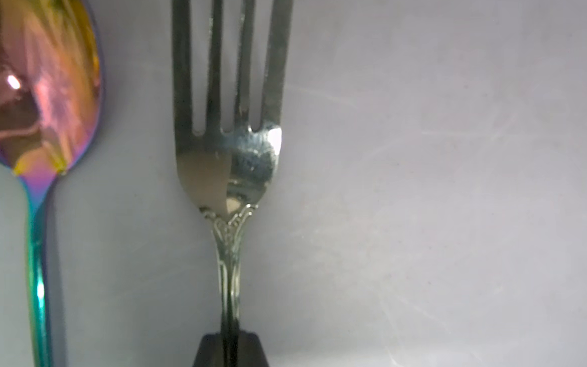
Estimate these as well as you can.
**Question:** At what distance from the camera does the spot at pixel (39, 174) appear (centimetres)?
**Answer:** 7.3 cm

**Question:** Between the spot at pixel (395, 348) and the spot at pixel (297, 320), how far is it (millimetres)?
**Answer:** 33 mm

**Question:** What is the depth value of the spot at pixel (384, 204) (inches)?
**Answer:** 4.1 in

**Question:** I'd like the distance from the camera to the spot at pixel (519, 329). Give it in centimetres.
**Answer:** 12.7 cm

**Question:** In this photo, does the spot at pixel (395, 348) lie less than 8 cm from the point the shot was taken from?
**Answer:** no

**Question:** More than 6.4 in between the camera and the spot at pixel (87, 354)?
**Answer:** no

